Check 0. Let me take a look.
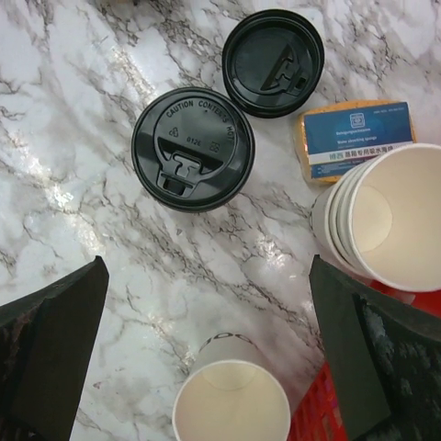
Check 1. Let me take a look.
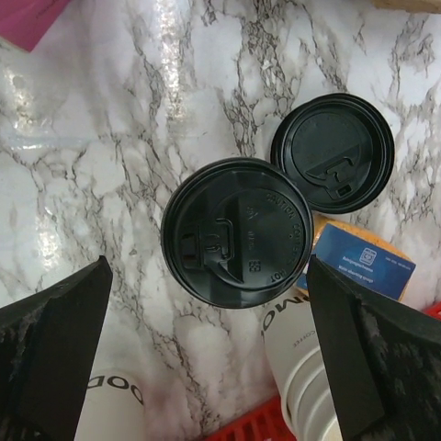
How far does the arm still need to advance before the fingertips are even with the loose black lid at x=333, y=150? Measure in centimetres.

15.0cm.

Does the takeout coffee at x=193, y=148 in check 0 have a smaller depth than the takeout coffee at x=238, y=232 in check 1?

No.

